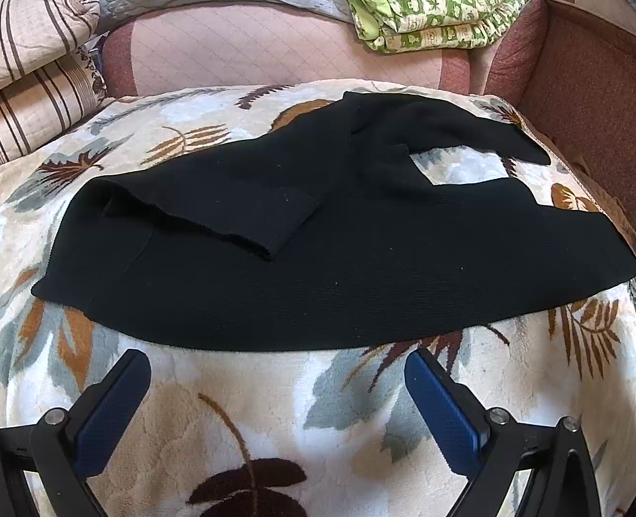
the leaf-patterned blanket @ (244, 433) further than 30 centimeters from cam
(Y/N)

N.

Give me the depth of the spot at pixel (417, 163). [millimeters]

290 millimeters.

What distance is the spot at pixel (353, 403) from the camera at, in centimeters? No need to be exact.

13 centimeters.

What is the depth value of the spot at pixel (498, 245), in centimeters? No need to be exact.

19 centimeters.

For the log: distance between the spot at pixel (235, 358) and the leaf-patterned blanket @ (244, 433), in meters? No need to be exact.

0.04 meters.

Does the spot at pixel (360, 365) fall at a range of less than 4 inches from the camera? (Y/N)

N.

